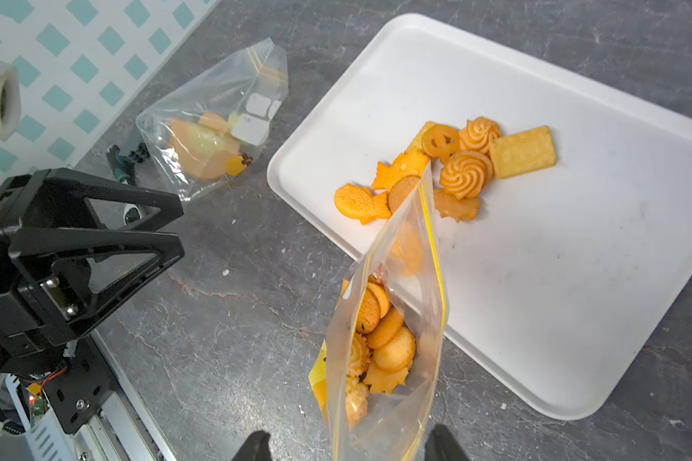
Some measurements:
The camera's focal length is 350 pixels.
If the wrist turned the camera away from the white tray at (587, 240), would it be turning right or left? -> left
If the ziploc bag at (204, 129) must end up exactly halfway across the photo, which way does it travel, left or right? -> right
